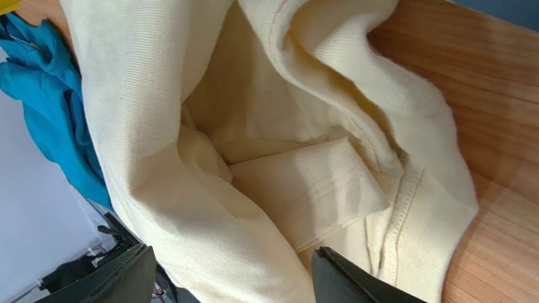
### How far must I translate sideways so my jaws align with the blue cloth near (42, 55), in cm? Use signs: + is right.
-19

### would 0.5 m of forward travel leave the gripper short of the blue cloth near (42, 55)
Nope.

